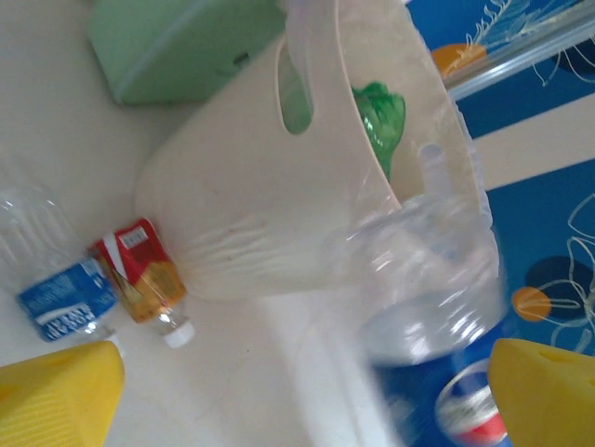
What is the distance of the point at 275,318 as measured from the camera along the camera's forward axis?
1.731 ft

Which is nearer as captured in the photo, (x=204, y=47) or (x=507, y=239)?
(x=204, y=47)

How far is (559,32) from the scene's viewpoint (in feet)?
2.107

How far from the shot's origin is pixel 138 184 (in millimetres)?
407

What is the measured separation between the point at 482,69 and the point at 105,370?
833 millimetres

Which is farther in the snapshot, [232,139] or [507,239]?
[507,239]

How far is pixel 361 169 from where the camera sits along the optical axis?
0.217 metres

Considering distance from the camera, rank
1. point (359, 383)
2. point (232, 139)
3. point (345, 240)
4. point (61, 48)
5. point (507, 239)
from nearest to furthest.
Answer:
point (345, 240), point (232, 139), point (61, 48), point (359, 383), point (507, 239)

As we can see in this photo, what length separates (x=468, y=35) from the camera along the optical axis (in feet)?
2.129

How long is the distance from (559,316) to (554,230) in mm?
151

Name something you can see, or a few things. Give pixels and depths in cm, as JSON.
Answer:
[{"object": "green bottle", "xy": [376, 112], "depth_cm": 22.4}, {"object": "bin", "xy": [242, 213], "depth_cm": 29.2}]

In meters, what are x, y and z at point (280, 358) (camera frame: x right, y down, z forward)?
(-0.025, 0.190, 0.514)

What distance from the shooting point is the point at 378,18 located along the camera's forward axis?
0.353 metres

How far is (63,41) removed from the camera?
1.307ft

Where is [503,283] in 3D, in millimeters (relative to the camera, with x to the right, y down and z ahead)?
(393, 116, 695)

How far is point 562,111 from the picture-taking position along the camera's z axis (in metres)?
0.657

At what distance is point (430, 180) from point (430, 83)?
108 mm

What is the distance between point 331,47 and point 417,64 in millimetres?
223
